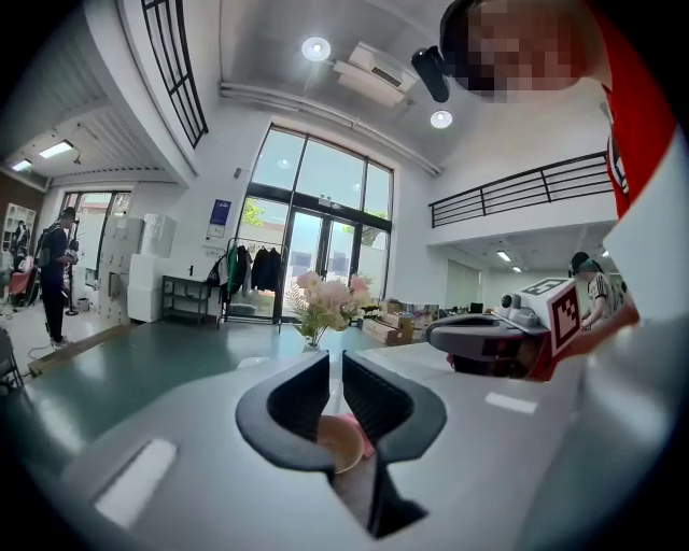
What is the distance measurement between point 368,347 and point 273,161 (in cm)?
420.2

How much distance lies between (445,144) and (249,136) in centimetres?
547.4

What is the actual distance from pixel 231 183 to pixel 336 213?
221.9 cm

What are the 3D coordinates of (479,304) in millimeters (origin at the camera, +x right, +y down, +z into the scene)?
(5365, 1234, 5034)

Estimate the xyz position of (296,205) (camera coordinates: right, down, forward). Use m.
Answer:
(-0.884, -1.408, 3.246)

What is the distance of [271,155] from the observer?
3040mm

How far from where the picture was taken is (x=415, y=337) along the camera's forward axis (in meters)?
3.099

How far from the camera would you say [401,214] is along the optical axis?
13.094 ft

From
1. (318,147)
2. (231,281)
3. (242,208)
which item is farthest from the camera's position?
(318,147)

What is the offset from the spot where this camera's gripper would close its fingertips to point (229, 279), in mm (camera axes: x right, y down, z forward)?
(-1666, 63, 2118)

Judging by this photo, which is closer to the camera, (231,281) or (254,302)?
(231,281)

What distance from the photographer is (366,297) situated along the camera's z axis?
1.038 feet

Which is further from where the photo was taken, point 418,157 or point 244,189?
point 418,157

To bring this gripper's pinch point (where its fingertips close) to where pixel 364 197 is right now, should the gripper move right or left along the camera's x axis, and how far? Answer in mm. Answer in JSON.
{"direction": "right", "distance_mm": 647}

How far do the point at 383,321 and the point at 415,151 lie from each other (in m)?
4.927

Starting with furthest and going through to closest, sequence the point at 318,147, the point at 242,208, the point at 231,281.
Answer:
the point at 318,147 > the point at 242,208 > the point at 231,281

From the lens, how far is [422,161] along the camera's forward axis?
13.137 feet

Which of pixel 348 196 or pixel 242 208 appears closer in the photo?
pixel 242 208

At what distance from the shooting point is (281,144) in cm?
312.4

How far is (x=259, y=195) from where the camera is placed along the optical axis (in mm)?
2936

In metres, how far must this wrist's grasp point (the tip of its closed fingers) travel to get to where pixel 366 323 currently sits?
3.597

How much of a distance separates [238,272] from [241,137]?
2792mm

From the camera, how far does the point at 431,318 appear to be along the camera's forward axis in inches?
141.77

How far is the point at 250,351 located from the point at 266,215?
2.503 m

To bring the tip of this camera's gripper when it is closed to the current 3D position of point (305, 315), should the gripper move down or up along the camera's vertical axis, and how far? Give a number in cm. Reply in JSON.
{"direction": "down", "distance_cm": 3.6}

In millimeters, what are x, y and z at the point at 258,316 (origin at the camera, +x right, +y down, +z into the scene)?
(-1566, 892, 2971)

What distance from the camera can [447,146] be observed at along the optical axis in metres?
3.765
